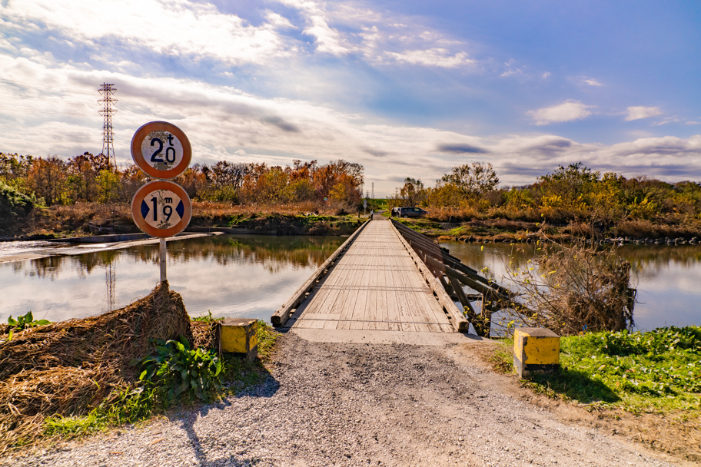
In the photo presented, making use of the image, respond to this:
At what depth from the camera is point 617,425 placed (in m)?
3.36

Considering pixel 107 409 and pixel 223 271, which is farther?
pixel 223 271

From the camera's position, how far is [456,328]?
20.3ft

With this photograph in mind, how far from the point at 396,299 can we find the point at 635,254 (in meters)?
25.5

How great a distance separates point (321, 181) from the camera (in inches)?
2843

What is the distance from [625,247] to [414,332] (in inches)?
1223

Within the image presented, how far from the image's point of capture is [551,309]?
7859 mm

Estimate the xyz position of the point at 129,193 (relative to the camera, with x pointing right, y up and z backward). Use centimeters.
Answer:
(-2926, 531, -5106)

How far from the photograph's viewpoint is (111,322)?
413 centimetres

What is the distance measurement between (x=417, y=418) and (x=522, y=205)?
45001 millimetres

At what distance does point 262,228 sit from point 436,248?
21859 mm

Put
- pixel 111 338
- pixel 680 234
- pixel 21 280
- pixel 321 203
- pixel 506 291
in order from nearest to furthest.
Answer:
1. pixel 111 338
2. pixel 506 291
3. pixel 21 280
4. pixel 680 234
5. pixel 321 203

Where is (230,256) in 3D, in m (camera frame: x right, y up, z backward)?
(-7.42, -1.42, -23.84)

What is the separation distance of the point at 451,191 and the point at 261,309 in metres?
42.3

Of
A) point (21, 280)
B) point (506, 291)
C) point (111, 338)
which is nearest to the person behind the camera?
point (111, 338)

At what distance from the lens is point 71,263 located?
20.0 meters

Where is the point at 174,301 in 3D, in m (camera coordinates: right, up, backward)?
(-2.01, -0.78, -4.39)

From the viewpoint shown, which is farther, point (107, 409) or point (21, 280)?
point (21, 280)

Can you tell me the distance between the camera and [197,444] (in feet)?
10.1

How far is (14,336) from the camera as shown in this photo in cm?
392

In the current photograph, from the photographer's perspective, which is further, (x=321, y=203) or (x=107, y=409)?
(x=321, y=203)

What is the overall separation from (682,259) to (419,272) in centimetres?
2263

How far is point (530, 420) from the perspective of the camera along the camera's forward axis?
349 cm
